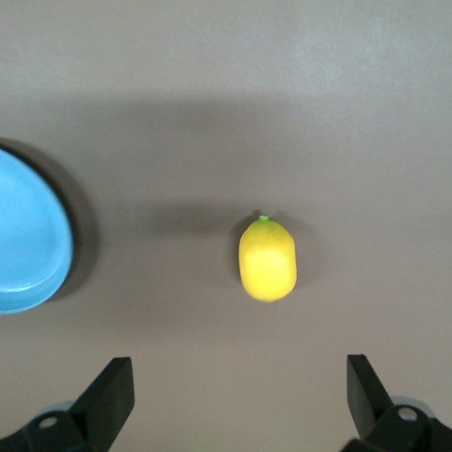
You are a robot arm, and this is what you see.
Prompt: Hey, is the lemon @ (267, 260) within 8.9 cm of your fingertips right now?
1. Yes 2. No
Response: 2

